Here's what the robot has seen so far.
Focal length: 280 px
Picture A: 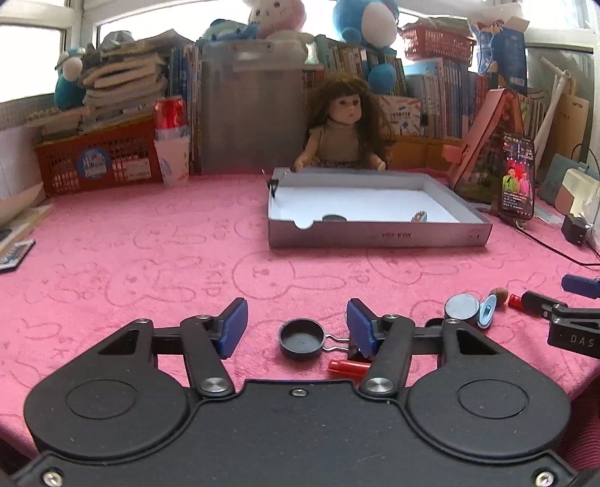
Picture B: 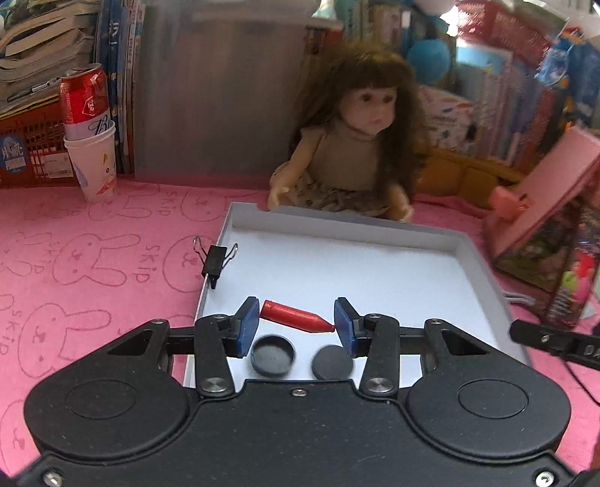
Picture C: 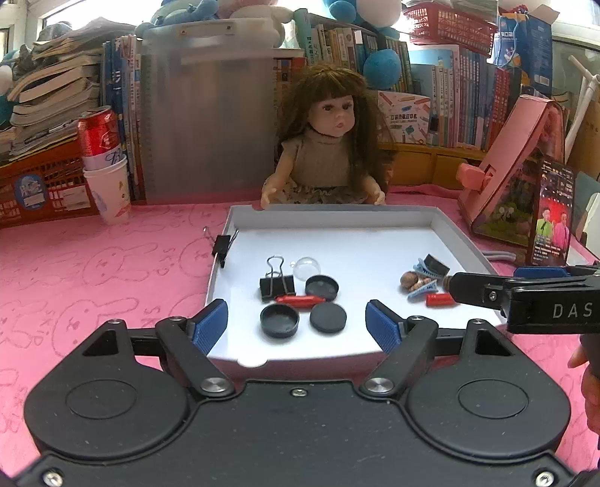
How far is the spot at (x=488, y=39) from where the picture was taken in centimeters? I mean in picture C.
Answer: 41.3
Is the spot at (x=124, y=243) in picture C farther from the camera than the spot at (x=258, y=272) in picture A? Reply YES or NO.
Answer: YES
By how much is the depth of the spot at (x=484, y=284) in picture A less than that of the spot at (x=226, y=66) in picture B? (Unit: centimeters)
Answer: 5.9
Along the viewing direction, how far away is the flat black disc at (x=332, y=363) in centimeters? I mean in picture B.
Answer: 19.8
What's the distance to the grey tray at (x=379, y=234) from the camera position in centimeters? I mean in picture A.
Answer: 31.4
